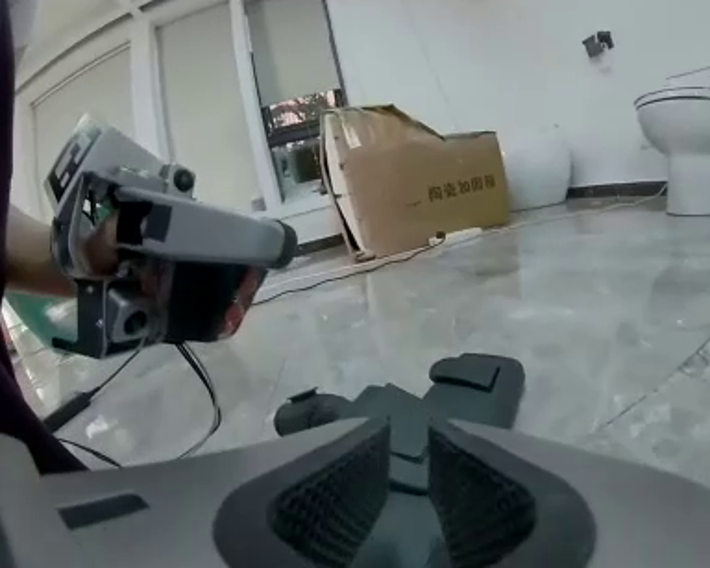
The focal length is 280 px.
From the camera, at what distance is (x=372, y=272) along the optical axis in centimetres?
92.7

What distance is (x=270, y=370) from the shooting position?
1.437 ft

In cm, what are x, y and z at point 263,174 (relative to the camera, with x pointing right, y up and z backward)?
(-86.6, 99.8, -248.5)

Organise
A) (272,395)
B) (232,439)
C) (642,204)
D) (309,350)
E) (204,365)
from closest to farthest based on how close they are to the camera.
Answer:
(232,439) < (272,395) < (309,350) < (204,365) < (642,204)

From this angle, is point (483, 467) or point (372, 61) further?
point (372, 61)

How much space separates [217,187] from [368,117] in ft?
6.598

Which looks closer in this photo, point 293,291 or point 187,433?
point 187,433

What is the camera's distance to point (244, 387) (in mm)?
405

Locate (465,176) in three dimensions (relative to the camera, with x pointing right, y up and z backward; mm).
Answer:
(492, 495, -1157)

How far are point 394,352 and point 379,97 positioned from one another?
2759 mm

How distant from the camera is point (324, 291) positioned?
85.9 cm

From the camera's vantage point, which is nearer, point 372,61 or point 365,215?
point 365,215

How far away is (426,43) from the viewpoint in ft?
7.103

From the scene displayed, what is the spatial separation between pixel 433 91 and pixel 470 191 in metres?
1.780

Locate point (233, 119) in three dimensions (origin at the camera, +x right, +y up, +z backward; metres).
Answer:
(-1.203, 1.550, -2.405)

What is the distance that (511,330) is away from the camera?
0.339 meters

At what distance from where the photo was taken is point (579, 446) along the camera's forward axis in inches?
5.80

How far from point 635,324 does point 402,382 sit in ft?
0.983

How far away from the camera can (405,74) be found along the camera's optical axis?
2.265m

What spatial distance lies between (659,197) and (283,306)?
76.13 inches

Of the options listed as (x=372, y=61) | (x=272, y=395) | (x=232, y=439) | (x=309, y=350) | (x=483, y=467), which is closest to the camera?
(x=483, y=467)

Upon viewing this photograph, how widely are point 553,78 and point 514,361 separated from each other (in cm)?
244.7

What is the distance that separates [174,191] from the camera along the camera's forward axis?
191mm
